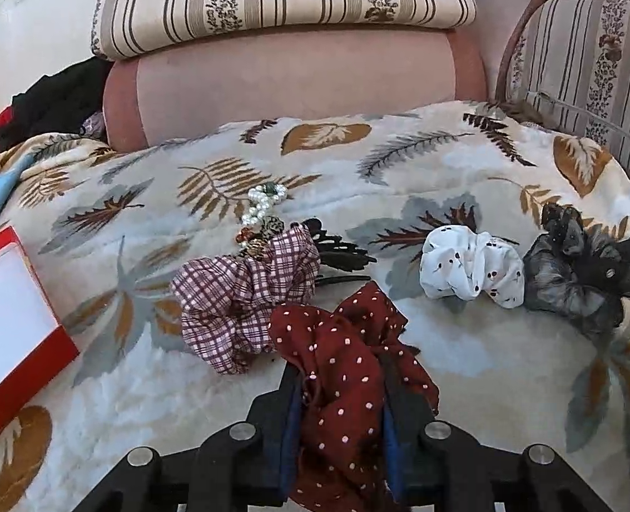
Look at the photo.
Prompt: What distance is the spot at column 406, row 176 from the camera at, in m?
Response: The spot at column 406, row 176 sits about 0.37 m away.

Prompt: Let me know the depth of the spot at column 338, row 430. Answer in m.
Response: Estimated at 0.09 m.

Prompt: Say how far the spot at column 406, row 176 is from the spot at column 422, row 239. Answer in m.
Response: About 0.11 m apart.

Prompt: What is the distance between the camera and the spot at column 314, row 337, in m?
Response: The depth is 0.12 m.

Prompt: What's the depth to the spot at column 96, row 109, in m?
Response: About 0.59 m from the camera.

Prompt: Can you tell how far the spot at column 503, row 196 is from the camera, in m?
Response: It's 0.32 m away.

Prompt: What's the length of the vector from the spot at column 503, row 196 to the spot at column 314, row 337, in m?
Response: Roughly 0.31 m in a straight line.

